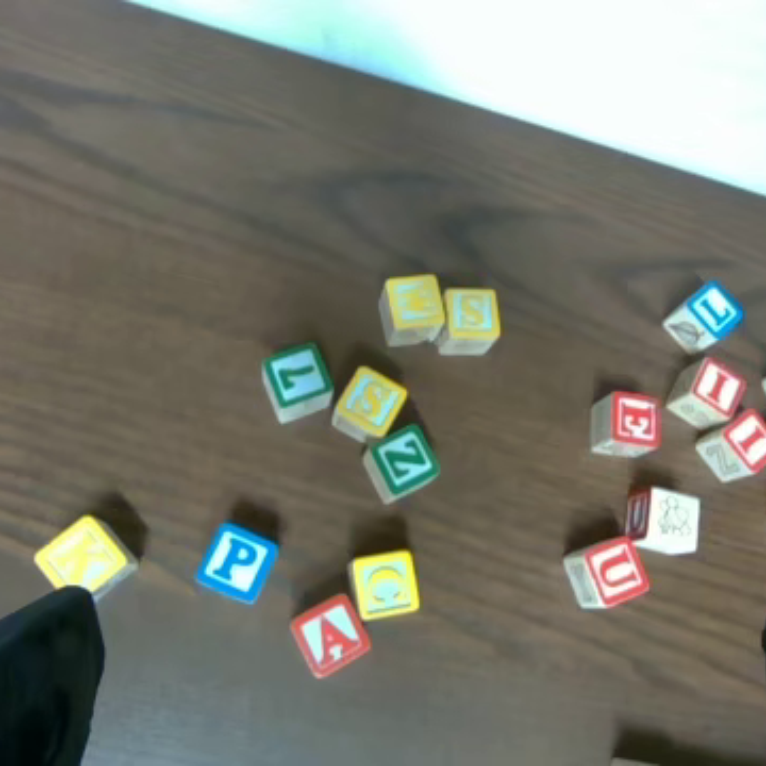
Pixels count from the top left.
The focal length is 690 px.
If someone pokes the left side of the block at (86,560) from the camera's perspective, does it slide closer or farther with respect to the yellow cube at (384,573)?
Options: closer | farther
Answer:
closer
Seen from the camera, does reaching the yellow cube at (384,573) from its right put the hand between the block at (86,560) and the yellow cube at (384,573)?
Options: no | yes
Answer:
no
